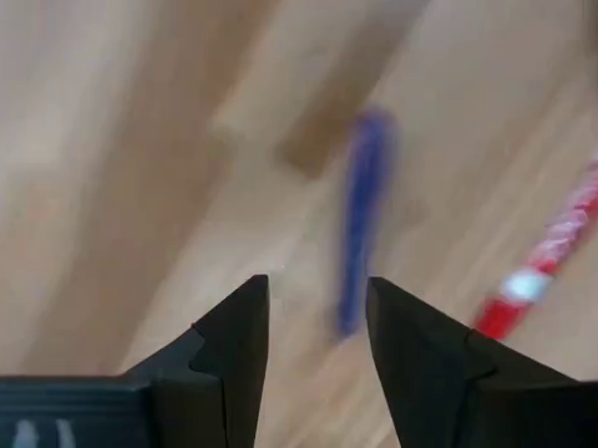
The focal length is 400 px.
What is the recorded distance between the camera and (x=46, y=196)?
0.488 ft

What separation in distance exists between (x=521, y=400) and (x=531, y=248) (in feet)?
0.42

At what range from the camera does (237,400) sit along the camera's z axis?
0.06m

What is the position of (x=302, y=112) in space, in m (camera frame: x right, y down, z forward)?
(0.001, -0.040, 0.146)

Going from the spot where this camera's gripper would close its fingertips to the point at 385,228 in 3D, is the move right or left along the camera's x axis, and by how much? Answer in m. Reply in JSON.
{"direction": "right", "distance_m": 0.026}

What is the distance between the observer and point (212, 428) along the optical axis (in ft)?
0.16

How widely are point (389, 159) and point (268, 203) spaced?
0.05m

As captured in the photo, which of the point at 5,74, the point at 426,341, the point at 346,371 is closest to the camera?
the point at 426,341

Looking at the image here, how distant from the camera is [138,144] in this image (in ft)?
0.48

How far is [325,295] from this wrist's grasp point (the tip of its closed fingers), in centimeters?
5.5

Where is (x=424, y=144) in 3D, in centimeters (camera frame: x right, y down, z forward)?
(4.6, -2.9, 15.1)

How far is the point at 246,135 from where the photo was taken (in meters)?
0.15

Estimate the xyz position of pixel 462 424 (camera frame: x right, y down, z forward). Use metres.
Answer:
(0.025, 0.031, 0.062)

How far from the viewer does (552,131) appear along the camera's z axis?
0.497 ft

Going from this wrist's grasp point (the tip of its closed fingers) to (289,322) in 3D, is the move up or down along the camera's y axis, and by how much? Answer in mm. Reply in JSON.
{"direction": "down", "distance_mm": 21}

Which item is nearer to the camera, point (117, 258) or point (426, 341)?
point (426, 341)

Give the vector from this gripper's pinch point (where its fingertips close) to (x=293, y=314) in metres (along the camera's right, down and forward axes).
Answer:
(-0.009, 0.017, 0.055)

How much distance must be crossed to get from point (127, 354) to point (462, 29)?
0.18 metres

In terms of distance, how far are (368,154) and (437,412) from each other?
10.0cm

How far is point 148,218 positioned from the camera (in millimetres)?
153

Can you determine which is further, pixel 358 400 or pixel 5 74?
pixel 358 400

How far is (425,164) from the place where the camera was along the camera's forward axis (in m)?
0.15

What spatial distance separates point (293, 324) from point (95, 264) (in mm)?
82

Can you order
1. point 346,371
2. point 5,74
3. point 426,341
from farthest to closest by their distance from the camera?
point 346,371 → point 5,74 → point 426,341

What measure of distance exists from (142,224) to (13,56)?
7.2 centimetres

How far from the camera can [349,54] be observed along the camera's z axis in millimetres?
142

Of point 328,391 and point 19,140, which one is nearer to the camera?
point 19,140
